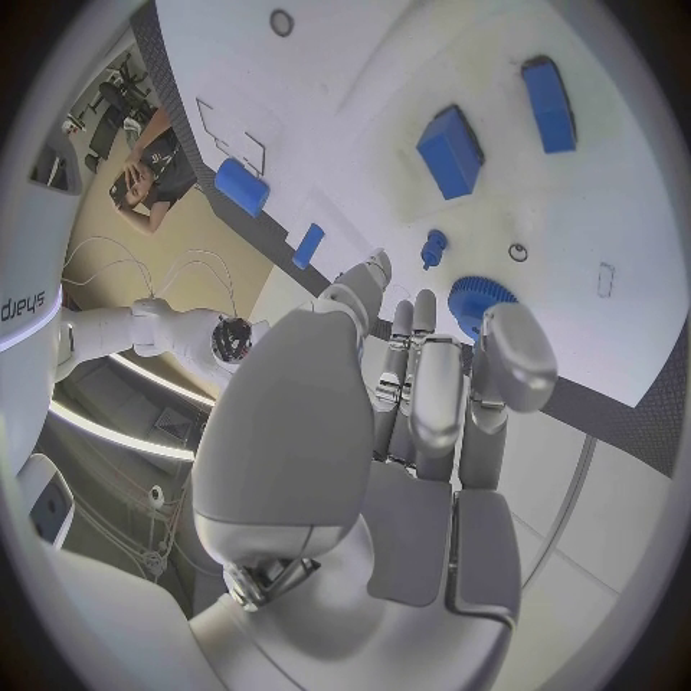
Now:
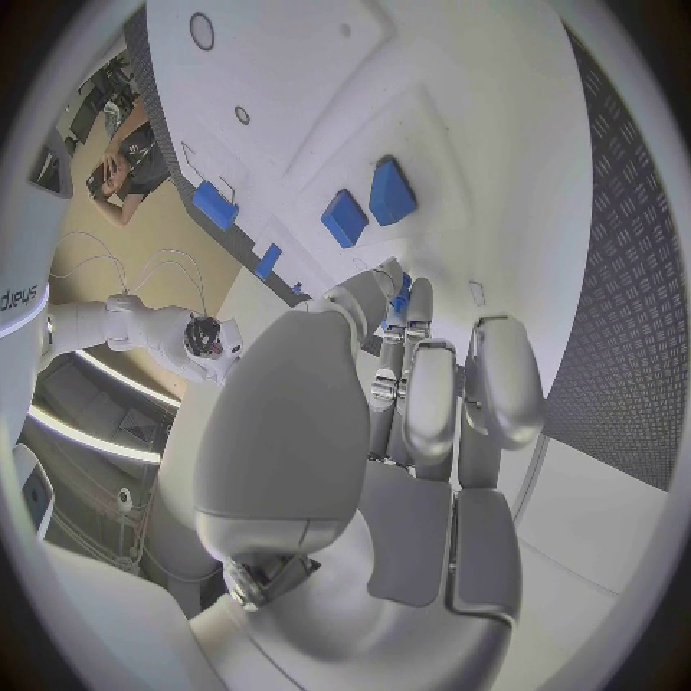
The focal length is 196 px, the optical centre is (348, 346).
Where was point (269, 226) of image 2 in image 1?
[310, 201]
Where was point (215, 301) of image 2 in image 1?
[246, 302]
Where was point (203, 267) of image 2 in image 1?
[234, 268]
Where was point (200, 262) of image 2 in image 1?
[231, 264]
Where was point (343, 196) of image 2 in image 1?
[446, 121]
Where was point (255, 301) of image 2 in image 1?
[287, 301]
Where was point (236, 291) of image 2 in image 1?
[268, 291]
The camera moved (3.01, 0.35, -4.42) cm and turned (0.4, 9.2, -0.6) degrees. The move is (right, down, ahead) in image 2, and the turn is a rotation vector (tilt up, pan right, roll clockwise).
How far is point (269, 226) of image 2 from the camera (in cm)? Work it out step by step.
In image 1: (310, 201)
Lens distortion: too large to triangulate
Depth: about 19.0 cm
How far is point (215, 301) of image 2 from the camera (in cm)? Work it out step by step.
In image 1: (246, 302)
Lens distortion: too large to triangulate
Depth: about 142.5 cm
